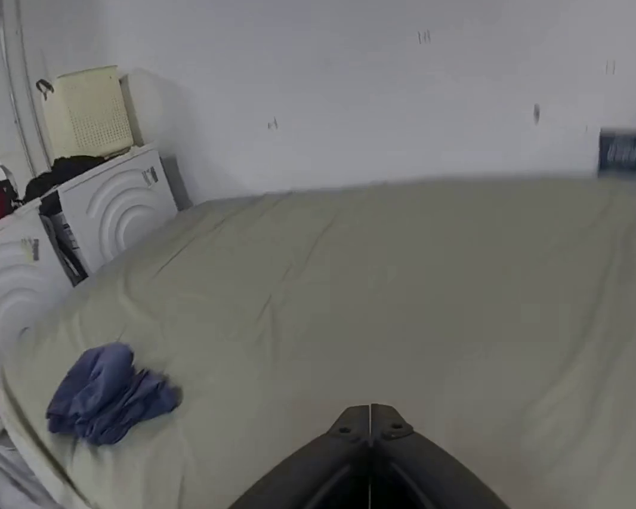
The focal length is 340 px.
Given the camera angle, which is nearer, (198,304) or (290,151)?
(198,304)

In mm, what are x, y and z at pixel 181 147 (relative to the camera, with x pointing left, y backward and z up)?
(697, -1585, 533)

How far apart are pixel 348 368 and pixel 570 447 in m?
0.282

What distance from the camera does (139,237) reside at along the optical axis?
140.3 cm

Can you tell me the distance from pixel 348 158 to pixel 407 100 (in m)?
0.312

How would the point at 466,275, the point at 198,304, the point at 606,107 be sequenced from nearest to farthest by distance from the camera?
the point at 466,275, the point at 198,304, the point at 606,107

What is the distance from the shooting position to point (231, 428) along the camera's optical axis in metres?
0.378

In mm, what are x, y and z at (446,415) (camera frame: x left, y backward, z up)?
(-134, -319, -174)

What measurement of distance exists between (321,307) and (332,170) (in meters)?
0.854

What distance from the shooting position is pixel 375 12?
93.8cm

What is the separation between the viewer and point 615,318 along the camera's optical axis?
1.086ft

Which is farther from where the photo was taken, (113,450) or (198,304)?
(198,304)

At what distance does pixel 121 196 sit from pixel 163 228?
0.257 metres

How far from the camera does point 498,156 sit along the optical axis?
3.279ft

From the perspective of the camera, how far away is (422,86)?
1002 mm

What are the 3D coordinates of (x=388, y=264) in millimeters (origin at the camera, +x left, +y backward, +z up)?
(-130, -622, -18)

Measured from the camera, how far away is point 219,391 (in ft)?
1.452

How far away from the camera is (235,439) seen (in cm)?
36.3

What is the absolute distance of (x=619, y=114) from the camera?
0.731 metres

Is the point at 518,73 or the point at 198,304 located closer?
the point at 198,304

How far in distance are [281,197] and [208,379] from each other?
0.855 m

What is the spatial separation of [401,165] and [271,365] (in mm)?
929

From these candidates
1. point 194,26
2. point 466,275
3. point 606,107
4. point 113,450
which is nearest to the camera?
point 113,450
